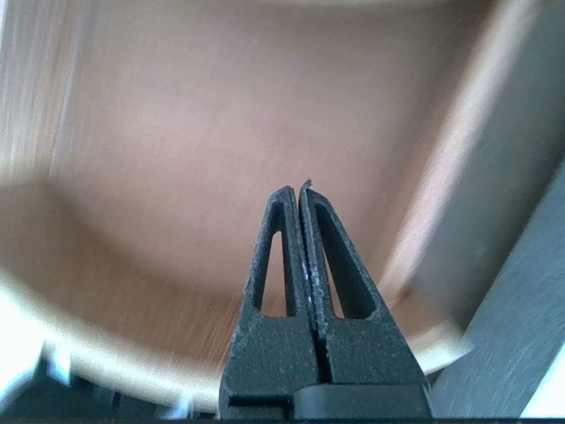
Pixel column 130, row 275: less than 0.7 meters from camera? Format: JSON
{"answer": true}
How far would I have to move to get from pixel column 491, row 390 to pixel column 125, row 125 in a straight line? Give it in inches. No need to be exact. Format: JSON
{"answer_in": 23}
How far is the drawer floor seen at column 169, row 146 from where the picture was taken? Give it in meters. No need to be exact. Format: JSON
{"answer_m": 0.27}
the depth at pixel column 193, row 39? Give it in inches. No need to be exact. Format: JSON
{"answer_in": 10}
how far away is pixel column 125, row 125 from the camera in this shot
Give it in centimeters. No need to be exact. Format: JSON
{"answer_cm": 27}
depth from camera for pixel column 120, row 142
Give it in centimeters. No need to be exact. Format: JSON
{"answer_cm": 28}
